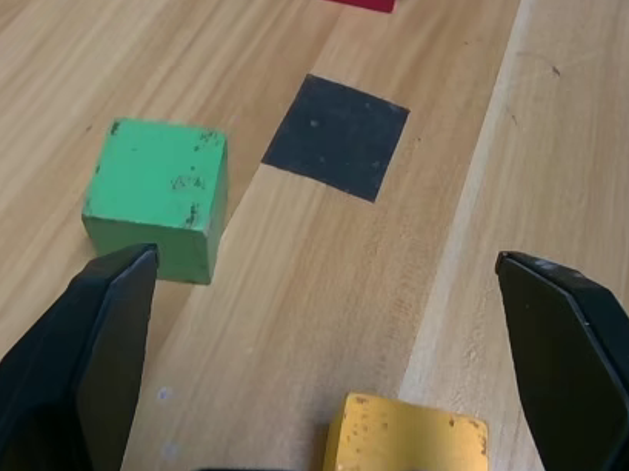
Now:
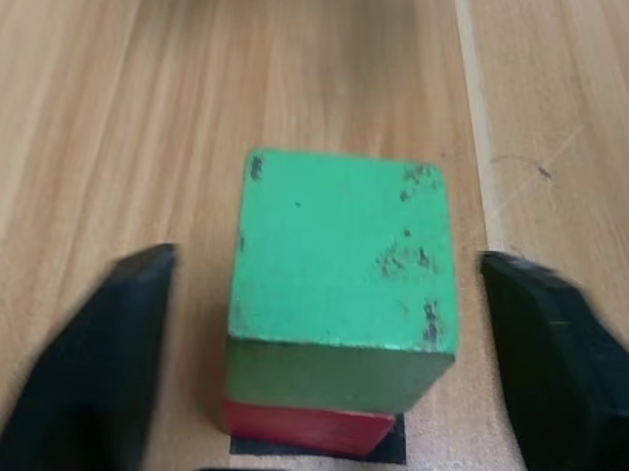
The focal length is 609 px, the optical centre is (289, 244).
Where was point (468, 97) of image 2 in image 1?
[518, 9]
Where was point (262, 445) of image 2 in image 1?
[281, 166]
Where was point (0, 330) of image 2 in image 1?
[138, 60]
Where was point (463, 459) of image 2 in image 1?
[414, 214]
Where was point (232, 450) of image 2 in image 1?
[261, 162]
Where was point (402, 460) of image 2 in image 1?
[371, 202]
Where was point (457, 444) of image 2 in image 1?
[413, 204]
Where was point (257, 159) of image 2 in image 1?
moved
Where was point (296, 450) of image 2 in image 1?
[302, 175]
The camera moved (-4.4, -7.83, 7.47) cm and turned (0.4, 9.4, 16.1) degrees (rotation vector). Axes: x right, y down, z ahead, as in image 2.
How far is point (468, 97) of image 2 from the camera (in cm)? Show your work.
In image 1: (518, 9)
Lens distortion: small
Corrected for the turn = (518, 9) rotated by (-0.4, -9.4, -16.1) degrees = (341, -16)
Disparity in x = 341 − 468 = -127 px
Pixels from centre = 341 − 289 = 52 px
Depth = (focal length × move right − pixels from centre × move ahead) / disparity = (609 × (-4.4) − 52 × 7.47) / (-127) = (-2679.6 − 388.44) / (-127) = -3068.04 / (-127) = 24.2 cm
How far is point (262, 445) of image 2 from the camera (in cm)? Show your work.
In image 1: (281, 166)
Lens distortion: small
Corrected for the turn = (281, 166) rotated by (-0.4, -9.4, -16.1) degrees = (160, 188)
Disparity in y = 188 − 445 = -257 px
Pixels from centre = 188 − 244 = -56 px
Depth = (focal length × move down − pixels from centre × move ahead) / disparity = (609 × (-7.83) − (-56) × 7.47) / (-257) = (-4768.47 − (-418.32)) / (-257) = -4350.15 / (-257) = 16.9 cm
